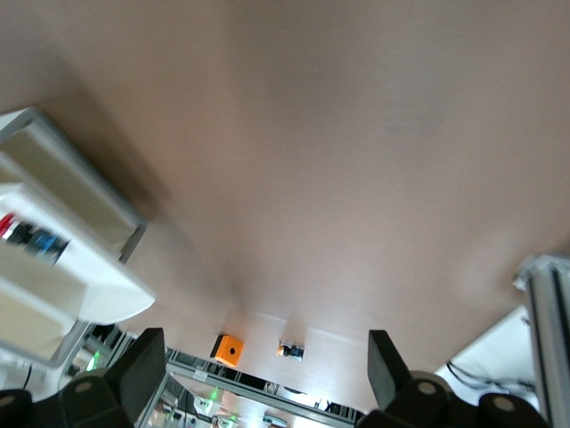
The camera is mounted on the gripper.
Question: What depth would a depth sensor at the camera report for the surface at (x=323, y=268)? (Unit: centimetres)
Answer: 62.3

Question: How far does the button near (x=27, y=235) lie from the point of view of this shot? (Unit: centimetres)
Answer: 47.4

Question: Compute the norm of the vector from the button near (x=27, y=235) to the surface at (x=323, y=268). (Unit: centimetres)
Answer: 45.6

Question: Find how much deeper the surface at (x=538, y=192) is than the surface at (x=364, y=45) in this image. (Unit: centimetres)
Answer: 6.6

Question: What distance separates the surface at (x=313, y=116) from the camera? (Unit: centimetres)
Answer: 37.6

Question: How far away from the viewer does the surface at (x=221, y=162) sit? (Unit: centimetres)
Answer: 47.5

